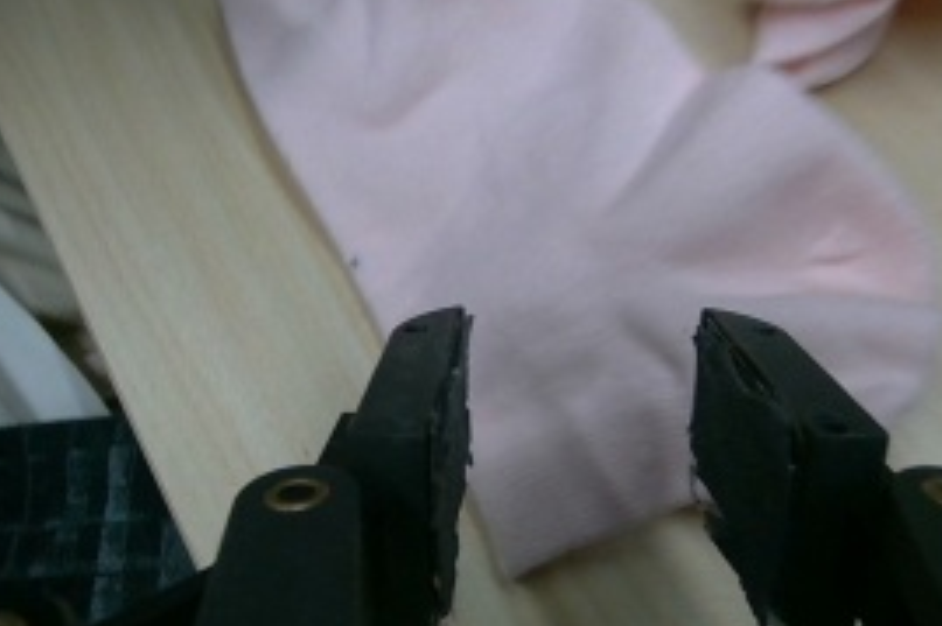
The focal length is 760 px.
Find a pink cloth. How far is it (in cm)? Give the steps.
Location: (576, 187)
Edge pixels: (355, 276), (747, 66)
Size in the image = sqrt((747 - 355)^2 + (276 - 66)^2) = 445 px
Actual size ≈ 8.5 cm
Depth = focal length * actual size / size in the image = 760 * 8.5 / 445 = 14.5 cm
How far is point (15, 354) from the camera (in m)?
0.199
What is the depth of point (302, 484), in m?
0.070
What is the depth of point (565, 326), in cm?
13.2
